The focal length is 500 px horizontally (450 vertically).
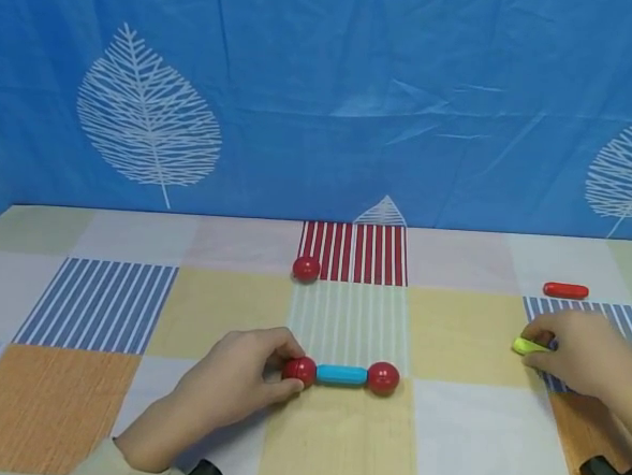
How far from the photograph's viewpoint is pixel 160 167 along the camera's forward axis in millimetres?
650

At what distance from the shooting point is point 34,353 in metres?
0.535

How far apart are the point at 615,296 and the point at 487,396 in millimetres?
251

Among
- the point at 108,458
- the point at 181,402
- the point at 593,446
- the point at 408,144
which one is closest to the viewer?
the point at 108,458

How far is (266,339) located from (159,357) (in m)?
0.144

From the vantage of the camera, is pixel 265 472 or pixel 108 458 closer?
pixel 108 458

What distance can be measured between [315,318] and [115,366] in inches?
8.81

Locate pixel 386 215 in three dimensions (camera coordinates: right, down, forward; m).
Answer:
(0.099, -0.034, 0.706)

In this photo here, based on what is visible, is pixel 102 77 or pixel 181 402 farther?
pixel 102 77

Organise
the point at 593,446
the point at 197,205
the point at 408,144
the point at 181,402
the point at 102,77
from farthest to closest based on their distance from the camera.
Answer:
1. the point at 197,205
2. the point at 408,144
3. the point at 102,77
4. the point at 593,446
5. the point at 181,402

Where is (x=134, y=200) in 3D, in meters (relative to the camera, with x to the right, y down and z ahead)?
(-0.248, -0.055, 0.700)

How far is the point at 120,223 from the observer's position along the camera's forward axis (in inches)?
27.37

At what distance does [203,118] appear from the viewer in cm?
59.2

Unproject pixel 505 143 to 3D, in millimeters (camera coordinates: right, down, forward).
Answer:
(231, -127, 613)

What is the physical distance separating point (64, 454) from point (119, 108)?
0.403m

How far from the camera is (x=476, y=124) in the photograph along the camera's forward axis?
1.956 ft

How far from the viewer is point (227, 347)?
45.0 cm

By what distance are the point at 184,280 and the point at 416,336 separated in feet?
0.958

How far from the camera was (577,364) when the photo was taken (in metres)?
0.456

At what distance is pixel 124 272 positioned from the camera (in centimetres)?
63.2

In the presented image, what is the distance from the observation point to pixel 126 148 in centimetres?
62.7

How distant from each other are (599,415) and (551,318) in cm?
12.4
